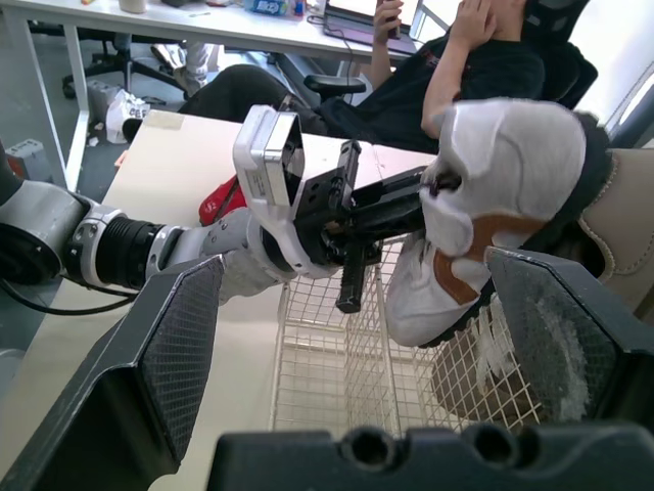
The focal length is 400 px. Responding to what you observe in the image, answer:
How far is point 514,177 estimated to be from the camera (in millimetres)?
152

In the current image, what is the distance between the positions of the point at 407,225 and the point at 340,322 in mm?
226

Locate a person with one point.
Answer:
(480,73)

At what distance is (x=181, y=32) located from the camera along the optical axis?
1.065 metres

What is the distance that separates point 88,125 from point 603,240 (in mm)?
1997

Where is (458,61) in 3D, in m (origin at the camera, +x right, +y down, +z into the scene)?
(0.301, -0.427, 0.920)

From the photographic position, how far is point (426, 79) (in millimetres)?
1020

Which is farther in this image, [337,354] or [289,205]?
[337,354]

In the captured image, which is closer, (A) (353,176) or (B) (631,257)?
(B) (631,257)

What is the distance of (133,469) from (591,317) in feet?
0.261

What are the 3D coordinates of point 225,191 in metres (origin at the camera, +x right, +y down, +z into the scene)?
(-0.125, -0.066, 0.484)

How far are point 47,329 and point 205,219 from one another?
0.188m

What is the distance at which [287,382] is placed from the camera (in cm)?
37.0

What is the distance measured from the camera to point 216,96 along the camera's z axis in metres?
1.017

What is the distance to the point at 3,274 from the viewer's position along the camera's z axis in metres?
0.296

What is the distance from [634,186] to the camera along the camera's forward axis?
15.1cm

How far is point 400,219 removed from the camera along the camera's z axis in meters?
0.215
